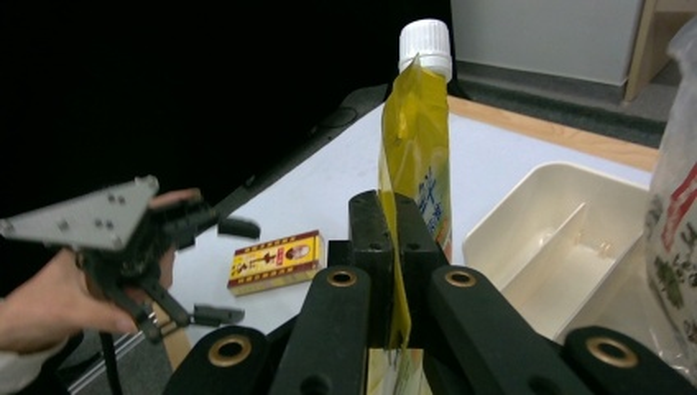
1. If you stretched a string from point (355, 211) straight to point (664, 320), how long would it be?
Somewhere around 326mm.
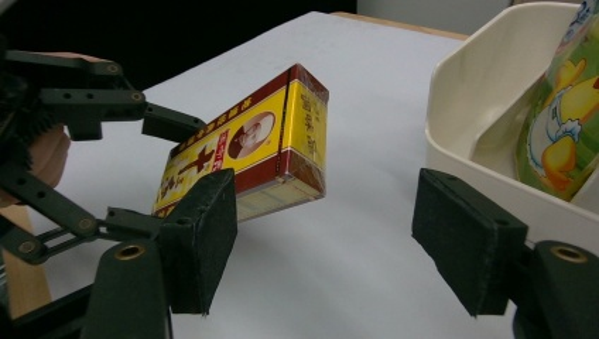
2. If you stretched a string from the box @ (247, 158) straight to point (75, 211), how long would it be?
Somewhere around 86mm.
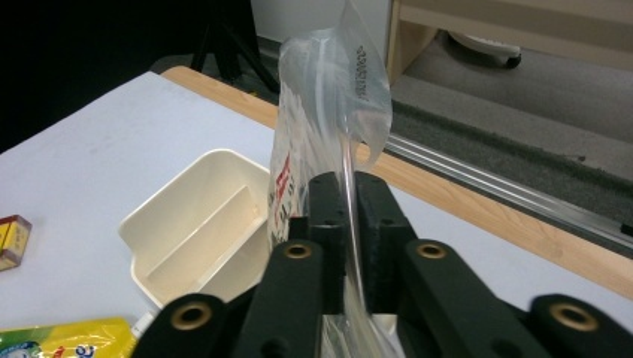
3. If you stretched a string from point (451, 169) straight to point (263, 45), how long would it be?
Somewhere around 1175mm.
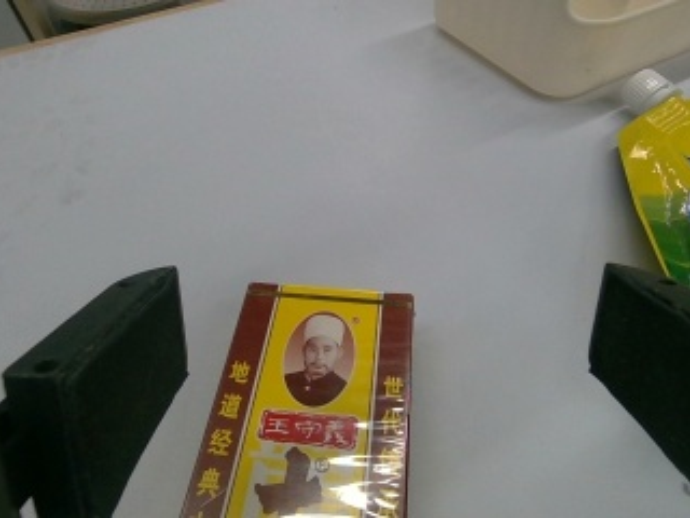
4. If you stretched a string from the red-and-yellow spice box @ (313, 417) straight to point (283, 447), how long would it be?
Somewhere around 12mm.
